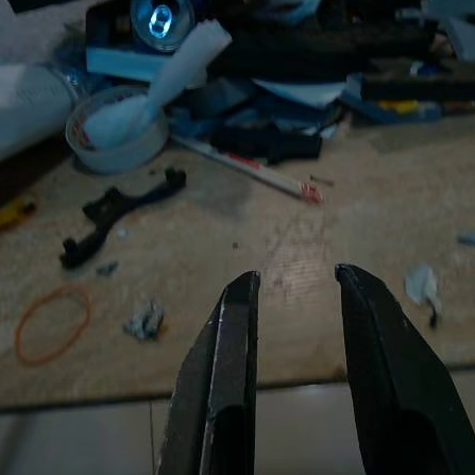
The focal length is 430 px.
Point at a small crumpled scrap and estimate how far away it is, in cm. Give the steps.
Pixel: (146, 319)
Edge pixels: (134, 337), (161, 309)
Size in the image = √((161 − 134)² + (337 − 309)²) = 39 px
Actual size ≈ 2.0 cm
Distance from the camera = focal length × actual size ÷ size in the image = 430 × 2.0 ÷ 39 = 22.1 cm
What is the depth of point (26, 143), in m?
0.332
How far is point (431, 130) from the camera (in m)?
0.348
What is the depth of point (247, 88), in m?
0.378
